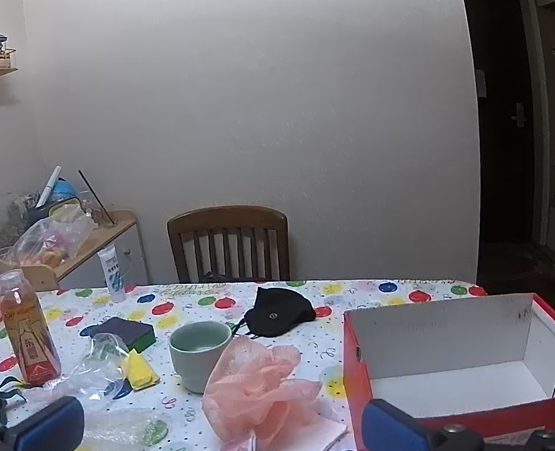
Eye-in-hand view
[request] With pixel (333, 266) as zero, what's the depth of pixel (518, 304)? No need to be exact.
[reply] -1057mm.
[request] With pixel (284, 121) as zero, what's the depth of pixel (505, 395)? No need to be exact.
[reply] -981mm.
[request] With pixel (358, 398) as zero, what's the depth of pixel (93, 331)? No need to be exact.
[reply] 274mm.
